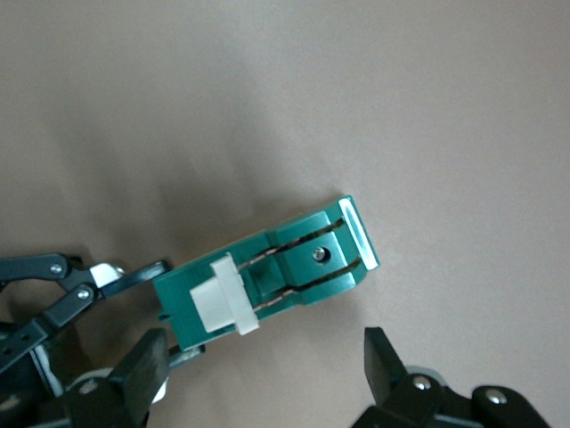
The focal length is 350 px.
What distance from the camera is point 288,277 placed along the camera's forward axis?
0.176 meters

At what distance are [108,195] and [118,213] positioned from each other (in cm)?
1.3

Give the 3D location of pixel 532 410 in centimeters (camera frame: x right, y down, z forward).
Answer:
(6.6, 5.2, 9.2)

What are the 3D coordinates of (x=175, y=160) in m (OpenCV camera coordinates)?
(-0.069, -0.034, 0.214)

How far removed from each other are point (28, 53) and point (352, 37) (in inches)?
7.93

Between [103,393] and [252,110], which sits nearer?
[103,393]

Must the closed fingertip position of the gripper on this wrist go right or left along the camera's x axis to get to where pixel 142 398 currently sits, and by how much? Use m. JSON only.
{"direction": "left", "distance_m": 0.043}

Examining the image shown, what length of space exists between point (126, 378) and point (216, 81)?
16.9cm

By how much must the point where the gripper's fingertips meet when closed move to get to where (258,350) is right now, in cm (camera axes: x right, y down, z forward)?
(-0.7, 2.5, 5.2)

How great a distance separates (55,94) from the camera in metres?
0.213

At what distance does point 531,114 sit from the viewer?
8.37 inches

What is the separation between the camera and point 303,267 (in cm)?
16.9

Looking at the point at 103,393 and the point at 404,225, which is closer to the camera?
the point at 103,393

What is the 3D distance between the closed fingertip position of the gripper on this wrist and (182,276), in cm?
5.8

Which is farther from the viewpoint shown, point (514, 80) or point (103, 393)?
point (514, 80)

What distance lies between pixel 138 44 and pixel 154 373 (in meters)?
0.190

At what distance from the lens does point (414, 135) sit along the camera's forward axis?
21.3cm

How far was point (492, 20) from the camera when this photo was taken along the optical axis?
0.212m

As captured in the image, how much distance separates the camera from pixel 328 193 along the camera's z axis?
214 mm

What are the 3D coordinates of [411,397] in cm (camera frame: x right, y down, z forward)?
(3.6, 5.3, 10.0)

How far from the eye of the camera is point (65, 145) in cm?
21.4

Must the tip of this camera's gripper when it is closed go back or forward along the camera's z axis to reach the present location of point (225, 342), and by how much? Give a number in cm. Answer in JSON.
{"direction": "forward", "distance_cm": 5.2}

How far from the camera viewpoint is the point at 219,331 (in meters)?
0.187

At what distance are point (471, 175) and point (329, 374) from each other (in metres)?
0.154

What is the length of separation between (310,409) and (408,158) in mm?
170
